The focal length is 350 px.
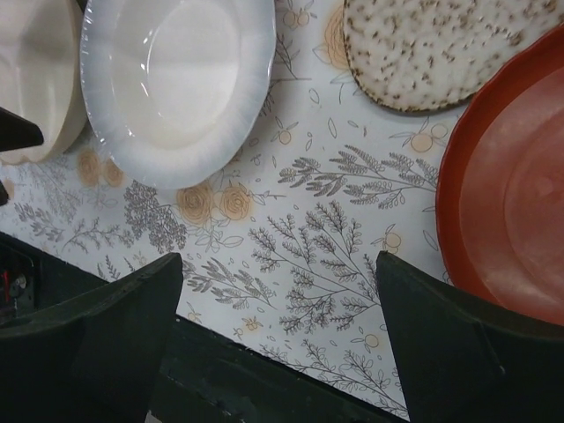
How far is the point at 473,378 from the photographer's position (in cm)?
7.3

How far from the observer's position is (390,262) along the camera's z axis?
130mm

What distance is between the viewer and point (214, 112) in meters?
0.252

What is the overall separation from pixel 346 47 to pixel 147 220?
22.5 cm

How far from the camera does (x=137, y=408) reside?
0.103 metres

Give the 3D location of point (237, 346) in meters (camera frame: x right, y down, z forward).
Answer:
(-0.037, 0.109, 0.286)

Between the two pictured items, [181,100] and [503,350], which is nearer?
[503,350]

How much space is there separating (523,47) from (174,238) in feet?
0.889

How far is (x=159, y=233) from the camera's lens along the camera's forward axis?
31.2cm

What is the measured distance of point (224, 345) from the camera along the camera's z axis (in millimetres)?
293

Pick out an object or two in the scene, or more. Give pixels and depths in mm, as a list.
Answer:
- red-brown plate (511, 204): 176 mm

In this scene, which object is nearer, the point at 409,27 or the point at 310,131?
the point at 409,27

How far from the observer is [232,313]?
0.282m

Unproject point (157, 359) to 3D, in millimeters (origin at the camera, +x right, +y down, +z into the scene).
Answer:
(-43, 50, 118)

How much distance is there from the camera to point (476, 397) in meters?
0.072

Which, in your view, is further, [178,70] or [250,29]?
[178,70]

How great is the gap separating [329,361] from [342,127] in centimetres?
16.1

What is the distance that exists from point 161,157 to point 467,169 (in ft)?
0.658
